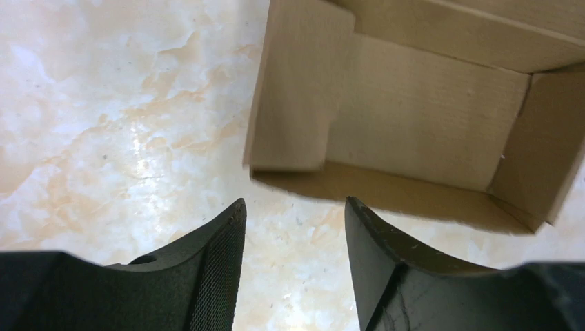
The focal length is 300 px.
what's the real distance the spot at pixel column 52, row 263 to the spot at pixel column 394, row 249 Straight-line distance, the spot at pixel column 52, row 263 to the spot at pixel column 394, row 249: 7.5 centimetres.
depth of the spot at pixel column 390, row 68 In camera coordinates, the spot at pixel column 390, row 68 has a depth of 19.6 centimetres.
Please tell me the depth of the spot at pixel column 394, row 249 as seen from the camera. The spot at pixel column 394, row 249 has a depth from the camera of 8.3 centimetres.
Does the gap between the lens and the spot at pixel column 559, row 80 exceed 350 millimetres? No
